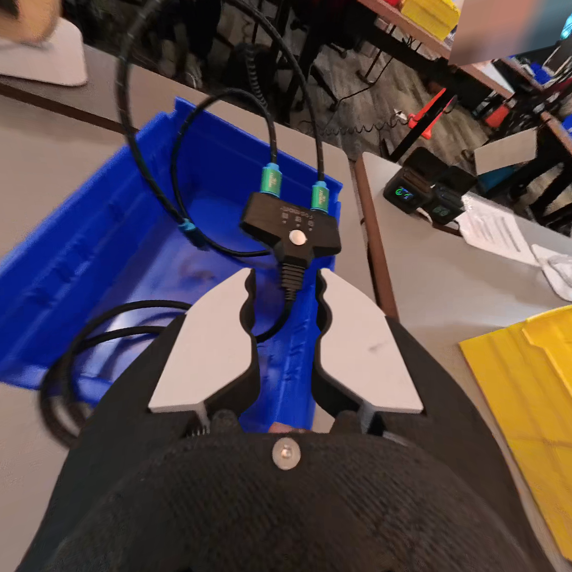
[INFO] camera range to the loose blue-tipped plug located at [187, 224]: 22.4 centimeters
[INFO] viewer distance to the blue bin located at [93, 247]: 20.5 centimeters
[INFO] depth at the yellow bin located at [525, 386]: 30.7 centimeters
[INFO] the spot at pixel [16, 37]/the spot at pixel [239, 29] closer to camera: The spot at pixel [16, 37]
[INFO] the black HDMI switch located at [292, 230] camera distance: 21.3 centimeters
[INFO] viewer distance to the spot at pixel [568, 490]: 27.7 centimeters
